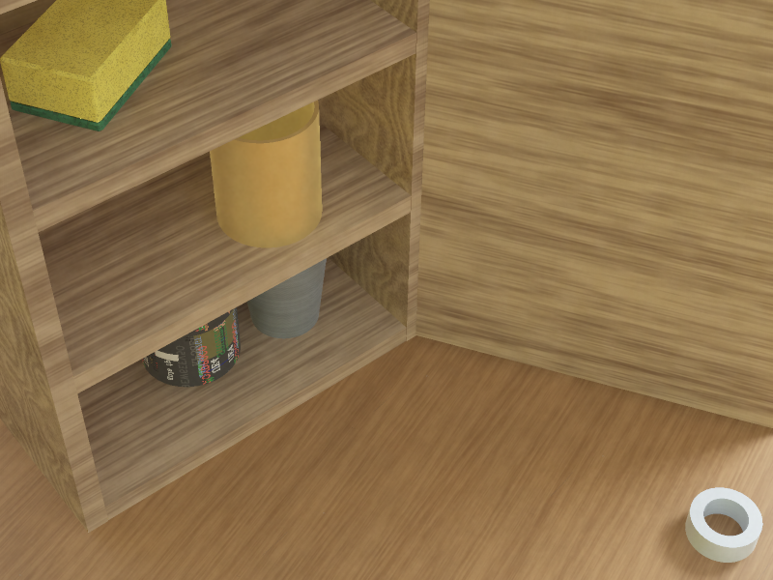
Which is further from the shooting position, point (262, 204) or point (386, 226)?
point (386, 226)

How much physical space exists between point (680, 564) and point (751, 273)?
211 millimetres

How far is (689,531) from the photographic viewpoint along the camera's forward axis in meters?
0.926

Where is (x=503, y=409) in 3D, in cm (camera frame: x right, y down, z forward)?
(9.2, 9.3, 101.3)

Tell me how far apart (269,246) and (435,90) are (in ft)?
0.517

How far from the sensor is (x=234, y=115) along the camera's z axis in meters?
0.785

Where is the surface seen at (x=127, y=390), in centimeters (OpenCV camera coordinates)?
(-20.0, 7.7, 100.0)

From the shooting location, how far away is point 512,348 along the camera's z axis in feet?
3.396

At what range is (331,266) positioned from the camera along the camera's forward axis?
1.099 metres

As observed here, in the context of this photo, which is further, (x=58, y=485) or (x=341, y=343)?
(x=341, y=343)

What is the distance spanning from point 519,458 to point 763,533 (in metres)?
0.184

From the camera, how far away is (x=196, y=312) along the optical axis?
2.842ft

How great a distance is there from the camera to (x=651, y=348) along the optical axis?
0.984m

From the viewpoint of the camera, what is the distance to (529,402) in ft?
3.340

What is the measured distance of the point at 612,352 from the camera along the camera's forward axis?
3.283ft

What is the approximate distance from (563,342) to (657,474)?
123mm

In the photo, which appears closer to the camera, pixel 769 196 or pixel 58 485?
pixel 769 196
